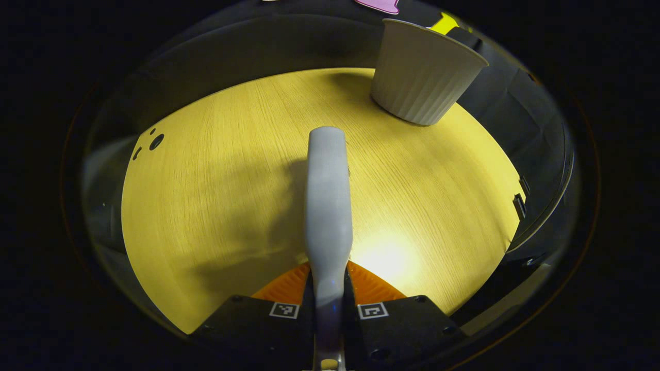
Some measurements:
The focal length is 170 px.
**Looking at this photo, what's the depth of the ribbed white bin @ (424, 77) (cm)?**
roughly 16.4 cm

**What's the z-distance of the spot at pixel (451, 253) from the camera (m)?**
roughly 0.183 m

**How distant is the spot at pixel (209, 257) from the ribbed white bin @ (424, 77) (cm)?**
roughly 41.3 cm

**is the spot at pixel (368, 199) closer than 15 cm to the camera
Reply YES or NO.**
NO

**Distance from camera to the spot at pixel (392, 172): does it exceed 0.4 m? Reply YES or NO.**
NO

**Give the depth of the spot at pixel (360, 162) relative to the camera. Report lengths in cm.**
roughly 22.7 cm

